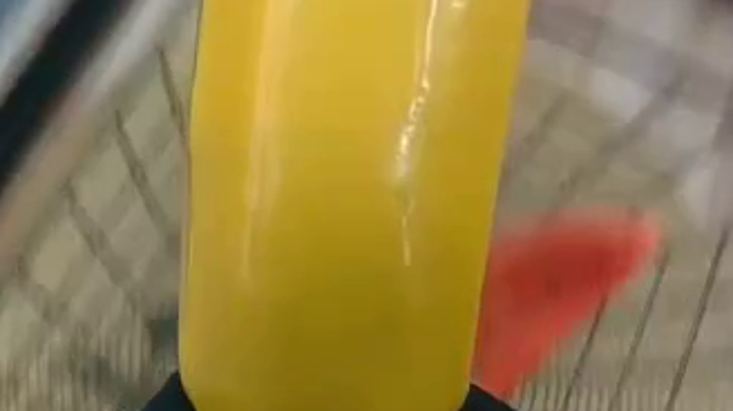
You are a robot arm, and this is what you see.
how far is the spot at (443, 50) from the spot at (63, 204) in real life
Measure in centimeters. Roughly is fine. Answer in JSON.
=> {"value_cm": 30}
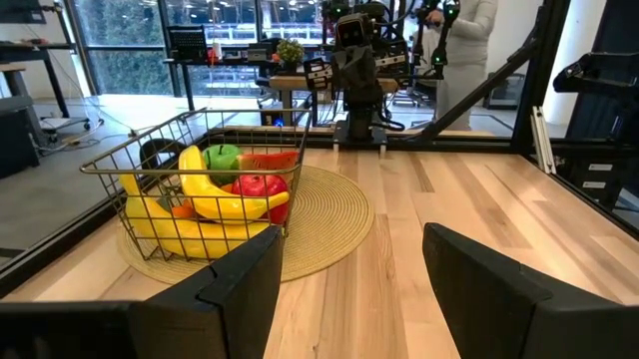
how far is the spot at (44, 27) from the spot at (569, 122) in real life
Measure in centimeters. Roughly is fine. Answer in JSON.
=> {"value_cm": 570}
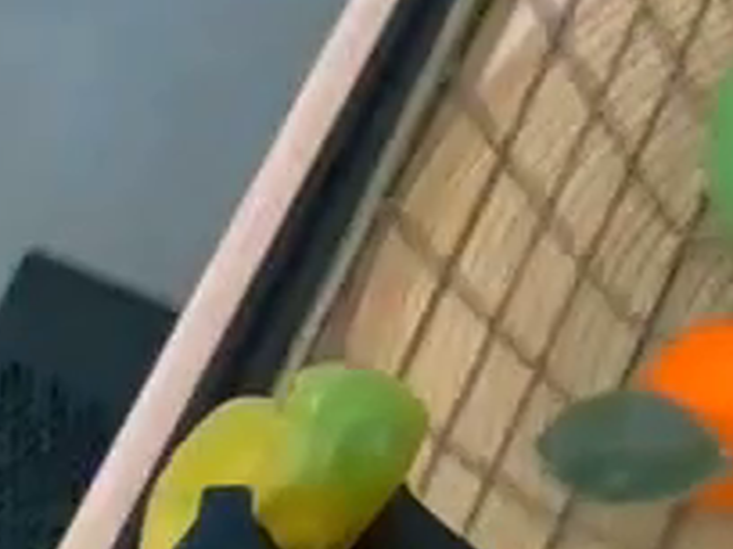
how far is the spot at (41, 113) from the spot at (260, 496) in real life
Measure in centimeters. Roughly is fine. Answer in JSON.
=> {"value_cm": 150}
